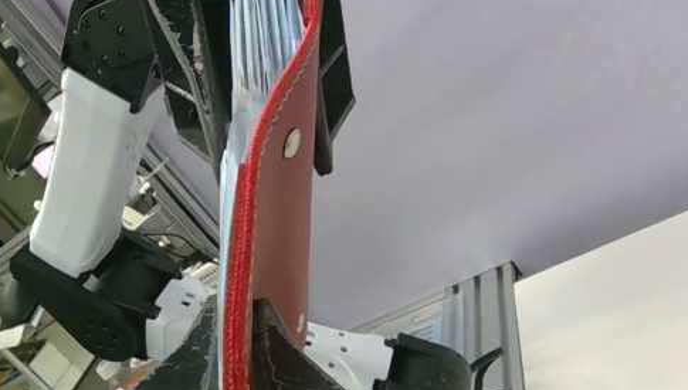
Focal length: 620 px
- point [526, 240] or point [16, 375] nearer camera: point [526, 240]
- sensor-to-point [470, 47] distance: 664 millimetres
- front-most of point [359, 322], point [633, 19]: point [633, 19]
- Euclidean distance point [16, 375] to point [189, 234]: 3878 millimetres
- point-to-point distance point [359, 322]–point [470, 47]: 405 millimetres
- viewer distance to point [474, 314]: 735 millimetres
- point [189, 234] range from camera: 795 millimetres
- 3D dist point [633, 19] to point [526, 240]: 260 millimetres
